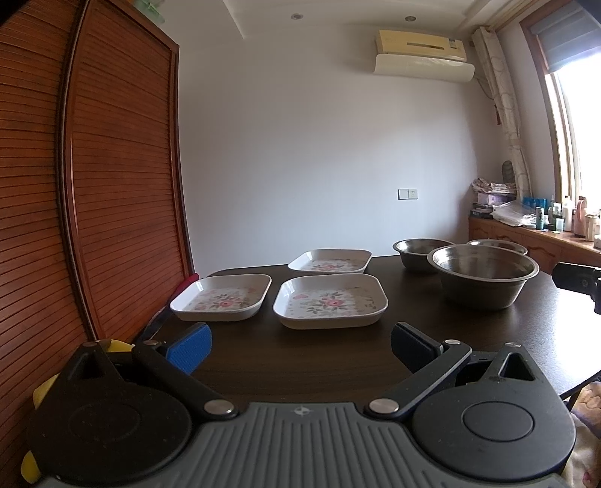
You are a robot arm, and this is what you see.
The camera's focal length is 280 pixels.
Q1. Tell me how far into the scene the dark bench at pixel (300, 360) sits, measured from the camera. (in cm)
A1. 27.6 centimeters

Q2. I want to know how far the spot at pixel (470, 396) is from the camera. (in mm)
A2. 59 millimeters

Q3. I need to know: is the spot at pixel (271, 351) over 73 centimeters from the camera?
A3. no

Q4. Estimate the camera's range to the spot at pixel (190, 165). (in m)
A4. 2.095 meters

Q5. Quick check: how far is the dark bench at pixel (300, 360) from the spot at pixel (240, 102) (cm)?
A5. 221.7 centimeters

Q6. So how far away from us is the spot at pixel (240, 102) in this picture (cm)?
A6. 194.6 centimeters

